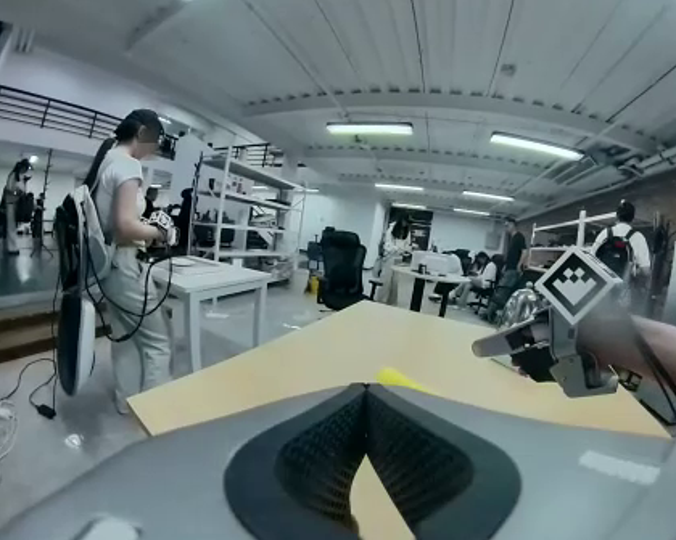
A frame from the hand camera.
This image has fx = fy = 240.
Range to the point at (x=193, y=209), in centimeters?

The depth is 299.2 cm.

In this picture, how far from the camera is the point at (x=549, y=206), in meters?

3.913 m or so.

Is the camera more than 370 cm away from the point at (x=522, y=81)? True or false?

false

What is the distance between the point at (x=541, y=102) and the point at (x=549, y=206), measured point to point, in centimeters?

Looks like 312.1 cm.

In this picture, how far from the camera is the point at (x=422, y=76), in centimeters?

The depth is 203.2 cm.

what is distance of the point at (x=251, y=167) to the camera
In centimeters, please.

Its depth is about 309.6 cm.

